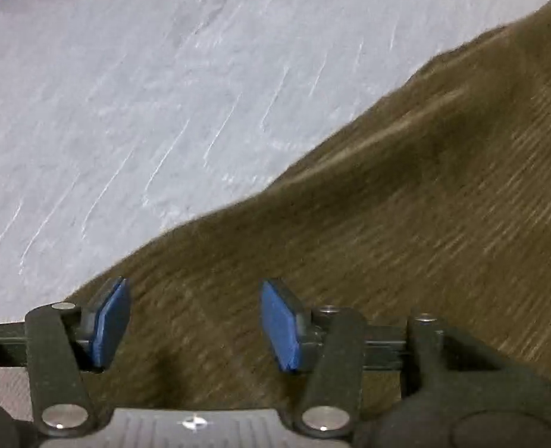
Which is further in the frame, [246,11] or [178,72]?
[246,11]

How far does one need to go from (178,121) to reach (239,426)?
1.080ft

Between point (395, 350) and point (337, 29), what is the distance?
412 mm

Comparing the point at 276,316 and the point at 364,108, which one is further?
the point at 364,108

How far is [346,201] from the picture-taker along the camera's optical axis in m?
0.244

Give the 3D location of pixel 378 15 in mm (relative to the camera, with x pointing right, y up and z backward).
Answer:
(123, 227, -448)

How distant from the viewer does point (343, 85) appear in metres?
0.378

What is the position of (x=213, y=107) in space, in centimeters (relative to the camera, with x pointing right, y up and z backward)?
(-5.2, 10.0, -36.9)

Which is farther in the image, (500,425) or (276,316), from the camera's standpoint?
(276,316)

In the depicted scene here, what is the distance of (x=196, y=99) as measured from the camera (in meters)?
0.378

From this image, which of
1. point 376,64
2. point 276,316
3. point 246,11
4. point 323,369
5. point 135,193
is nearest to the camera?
point 323,369

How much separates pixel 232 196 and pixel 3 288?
0.178 metres

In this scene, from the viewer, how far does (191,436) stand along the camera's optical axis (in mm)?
61

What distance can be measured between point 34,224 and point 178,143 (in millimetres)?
131

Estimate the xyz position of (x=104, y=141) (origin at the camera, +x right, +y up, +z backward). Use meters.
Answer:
(-0.144, 0.069, -0.352)

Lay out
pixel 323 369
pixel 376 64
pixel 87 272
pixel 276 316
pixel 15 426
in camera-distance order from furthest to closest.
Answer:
pixel 376 64
pixel 87 272
pixel 276 316
pixel 323 369
pixel 15 426

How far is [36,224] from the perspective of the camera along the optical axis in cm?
30.2

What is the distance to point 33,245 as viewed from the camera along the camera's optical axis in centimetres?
29.1

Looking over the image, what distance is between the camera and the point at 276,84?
1.261 ft

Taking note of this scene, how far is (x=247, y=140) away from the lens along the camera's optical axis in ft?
1.124

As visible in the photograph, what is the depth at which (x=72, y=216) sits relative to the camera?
0.306 meters

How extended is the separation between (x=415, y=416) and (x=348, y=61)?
0.384 m

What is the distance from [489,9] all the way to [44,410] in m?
0.579
